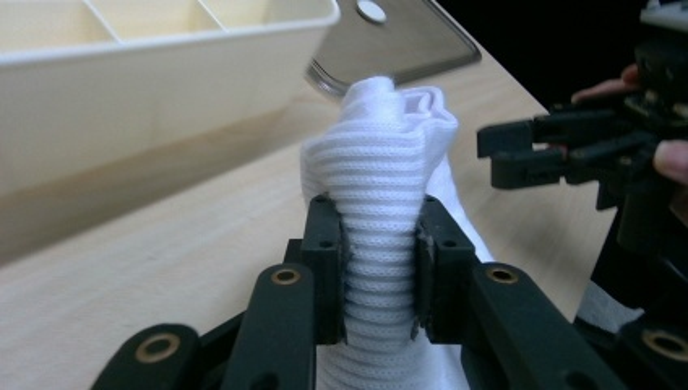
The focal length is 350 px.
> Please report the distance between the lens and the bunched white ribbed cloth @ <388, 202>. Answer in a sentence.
The camera is separated from the bunched white ribbed cloth @ <388, 202> by 0.092 meters.
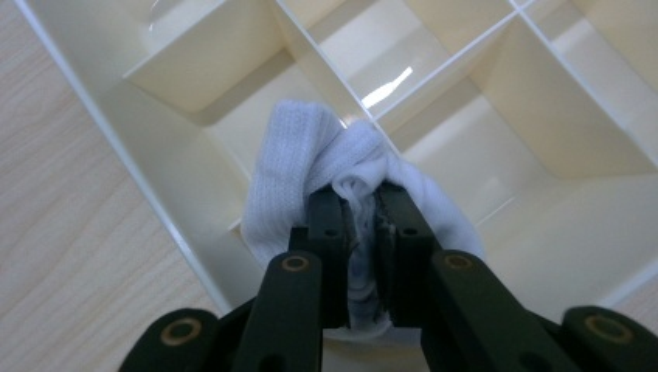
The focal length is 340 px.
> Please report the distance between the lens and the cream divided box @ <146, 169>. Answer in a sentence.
The camera is separated from the cream divided box @ <146, 169> by 0.085 meters.
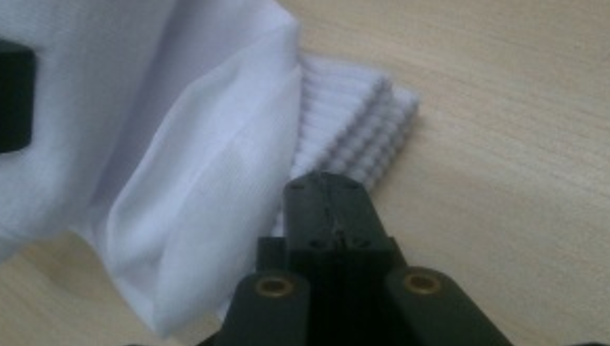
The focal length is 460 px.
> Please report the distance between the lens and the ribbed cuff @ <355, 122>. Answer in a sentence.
The camera is separated from the ribbed cuff @ <355, 122> by 0.096 meters.
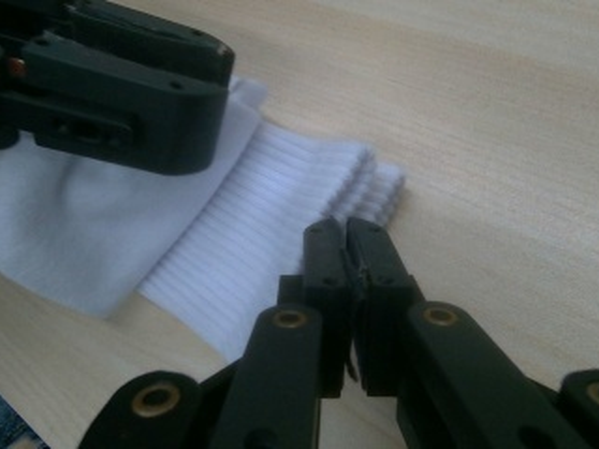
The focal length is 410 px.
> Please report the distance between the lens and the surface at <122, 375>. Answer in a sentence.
The camera is separated from the surface at <122, 375> by 0.150 meters.
